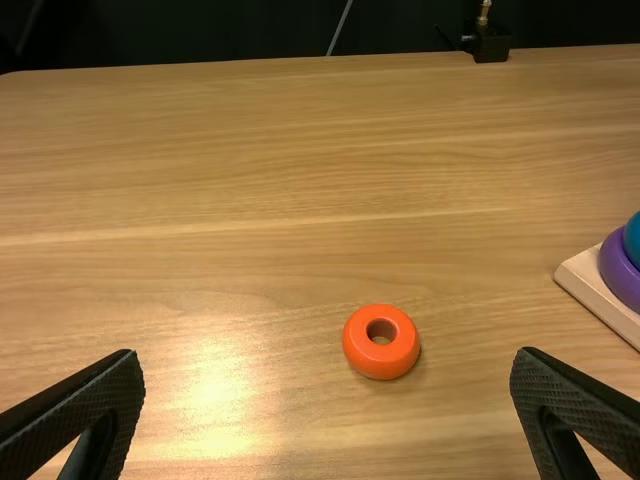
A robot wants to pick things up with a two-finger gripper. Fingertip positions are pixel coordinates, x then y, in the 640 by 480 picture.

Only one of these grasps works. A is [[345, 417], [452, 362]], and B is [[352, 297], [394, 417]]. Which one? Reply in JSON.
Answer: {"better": "B", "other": "slips"}

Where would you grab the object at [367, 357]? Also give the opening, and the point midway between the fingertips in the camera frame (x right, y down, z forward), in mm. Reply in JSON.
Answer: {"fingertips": [[324, 338], [437, 361]], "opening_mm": 65, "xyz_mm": [32, 64, 223]}

